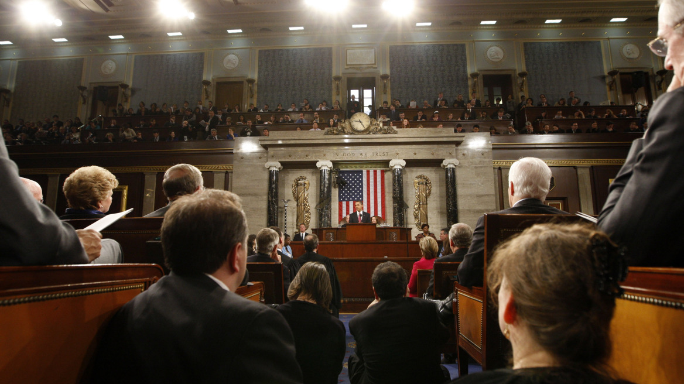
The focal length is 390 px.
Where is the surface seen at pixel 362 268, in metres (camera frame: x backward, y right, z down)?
(-6.08, 0.32, 1.20)

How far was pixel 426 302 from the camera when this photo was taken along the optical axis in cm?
210

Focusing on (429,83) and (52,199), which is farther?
(429,83)

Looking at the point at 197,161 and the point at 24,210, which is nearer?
the point at 24,210

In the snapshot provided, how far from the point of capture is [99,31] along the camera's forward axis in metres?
14.6

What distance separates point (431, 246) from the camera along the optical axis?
403 centimetres

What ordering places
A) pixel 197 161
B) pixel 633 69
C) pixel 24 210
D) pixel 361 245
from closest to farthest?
pixel 24 210
pixel 361 245
pixel 197 161
pixel 633 69

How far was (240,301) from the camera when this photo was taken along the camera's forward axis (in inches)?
35.0

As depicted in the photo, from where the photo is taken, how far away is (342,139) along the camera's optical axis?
989 centimetres

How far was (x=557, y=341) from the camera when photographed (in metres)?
0.68

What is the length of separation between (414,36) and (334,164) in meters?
6.97

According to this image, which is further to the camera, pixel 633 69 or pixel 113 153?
pixel 633 69

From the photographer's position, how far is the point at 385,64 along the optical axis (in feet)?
45.9

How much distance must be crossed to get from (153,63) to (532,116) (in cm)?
1347

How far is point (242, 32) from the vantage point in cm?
1458

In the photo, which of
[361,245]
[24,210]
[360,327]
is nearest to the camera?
[24,210]

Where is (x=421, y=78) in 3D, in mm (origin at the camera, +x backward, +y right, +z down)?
(-13758, 2830, -4033)

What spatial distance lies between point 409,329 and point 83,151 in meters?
11.8

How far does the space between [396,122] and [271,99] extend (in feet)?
17.2

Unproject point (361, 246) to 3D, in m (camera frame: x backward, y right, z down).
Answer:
(-6.63, 0.33, 0.92)

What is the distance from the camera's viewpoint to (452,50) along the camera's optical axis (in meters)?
14.0

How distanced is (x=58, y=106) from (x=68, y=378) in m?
17.4

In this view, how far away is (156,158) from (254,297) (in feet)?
32.5
